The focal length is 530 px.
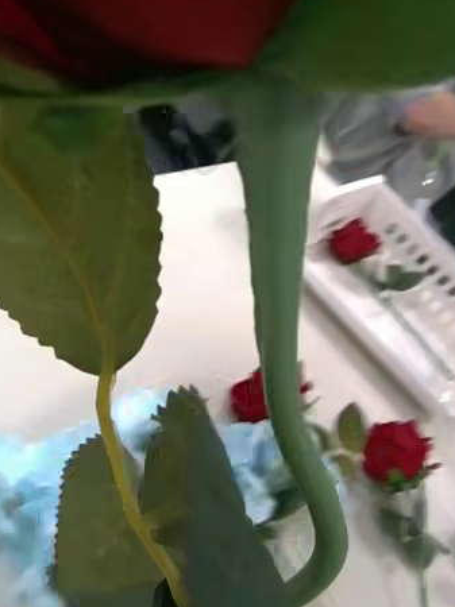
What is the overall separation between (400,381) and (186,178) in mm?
433

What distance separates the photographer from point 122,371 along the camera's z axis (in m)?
0.502

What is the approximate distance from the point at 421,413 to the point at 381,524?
22.8cm

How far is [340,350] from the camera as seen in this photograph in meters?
0.728

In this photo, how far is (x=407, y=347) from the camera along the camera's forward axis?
0.818 meters

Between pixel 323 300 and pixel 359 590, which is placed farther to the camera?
pixel 323 300

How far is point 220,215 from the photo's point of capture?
2.597ft

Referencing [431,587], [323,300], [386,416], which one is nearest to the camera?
[431,587]

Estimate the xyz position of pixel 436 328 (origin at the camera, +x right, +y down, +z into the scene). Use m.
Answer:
(0.362, 0.044, 0.913)

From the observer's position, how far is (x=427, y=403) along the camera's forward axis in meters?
0.711

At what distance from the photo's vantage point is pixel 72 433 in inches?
15.27

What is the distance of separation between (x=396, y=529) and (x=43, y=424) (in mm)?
386

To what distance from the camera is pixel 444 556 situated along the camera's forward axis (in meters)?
0.571

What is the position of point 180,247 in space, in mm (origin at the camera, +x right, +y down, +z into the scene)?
(-60, -71, 683)

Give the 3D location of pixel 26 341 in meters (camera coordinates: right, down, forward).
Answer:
(-0.177, 0.034, 0.465)

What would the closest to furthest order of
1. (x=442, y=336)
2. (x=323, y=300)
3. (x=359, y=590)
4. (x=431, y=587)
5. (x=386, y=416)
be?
(x=359, y=590)
(x=431, y=587)
(x=386, y=416)
(x=323, y=300)
(x=442, y=336)

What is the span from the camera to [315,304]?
0.770 metres

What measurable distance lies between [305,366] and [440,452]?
22.5 cm

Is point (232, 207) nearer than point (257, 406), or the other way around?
point (257, 406)

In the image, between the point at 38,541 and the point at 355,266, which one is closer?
the point at 38,541

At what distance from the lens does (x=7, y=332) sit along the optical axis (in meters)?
0.462

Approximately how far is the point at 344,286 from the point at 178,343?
0.368 metres

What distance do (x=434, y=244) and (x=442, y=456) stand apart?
0.376 metres
